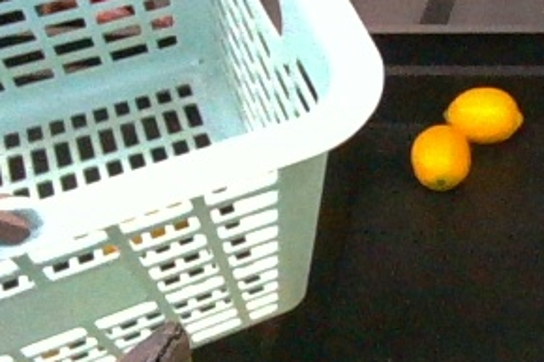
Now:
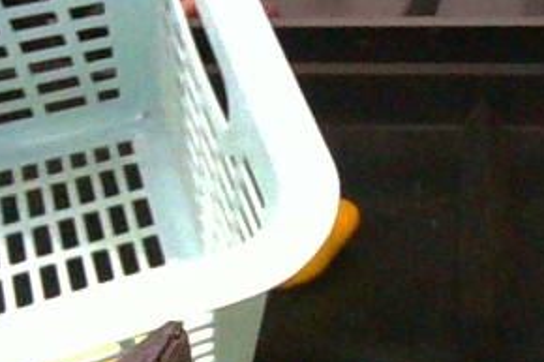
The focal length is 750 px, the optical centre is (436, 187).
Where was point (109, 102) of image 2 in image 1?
[168, 48]
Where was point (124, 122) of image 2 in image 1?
[182, 67]
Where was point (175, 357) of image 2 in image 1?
on the gripper
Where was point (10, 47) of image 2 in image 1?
out of view
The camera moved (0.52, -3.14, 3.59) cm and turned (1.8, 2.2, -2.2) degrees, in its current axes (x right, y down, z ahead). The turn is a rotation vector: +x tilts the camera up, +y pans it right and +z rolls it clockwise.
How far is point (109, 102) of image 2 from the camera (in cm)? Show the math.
In image 1: (168, 48)
Lens distortion: small
With the camera's turn undone = (168, 48) rotated by (-1.8, -2.2, 2.2) degrees = (142, 60)
Shift in y = 60 - 102 = -42 px
Pixels from centre = 60 - 187 = -127 px
Depth = (focal length · move down - pixels from centre · move ahead) / shift = (750 · (-3.14) - (-127) · 3.59) / (-42) = (-2355 - (-455.93)) / (-42) = -1899.07 / (-42) = 45.2 cm
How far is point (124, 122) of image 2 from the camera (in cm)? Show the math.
In image 1: (182, 67)
Lens distortion: small
With the camera's turn undone = (182, 67) rotated by (-1.8, -2.2, 2.2) degrees = (155, 79)
Shift in y = 79 - 122 = -43 px
Pixels from centre = 79 - 187 = -108 px
Depth = (focal length · move down - pixels from centre · move ahead) / shift = (750 · (-3.14) - (-108) · 3.59) / (-43) = (-2355 - (-387.72)) / (-43) = -1967.28 / (-43) = 45.8 cm
